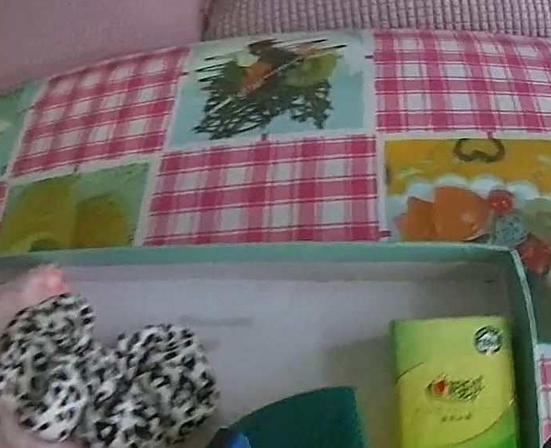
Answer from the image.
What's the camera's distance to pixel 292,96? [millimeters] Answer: 279 millimeters
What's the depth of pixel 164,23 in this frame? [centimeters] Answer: 39.8 centimeters
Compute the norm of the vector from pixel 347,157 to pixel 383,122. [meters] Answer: 0.030 meters
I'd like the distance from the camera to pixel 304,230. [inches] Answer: 9.2 inches
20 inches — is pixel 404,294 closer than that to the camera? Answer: Yes
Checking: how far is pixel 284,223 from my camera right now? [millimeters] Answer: 239 millimeters
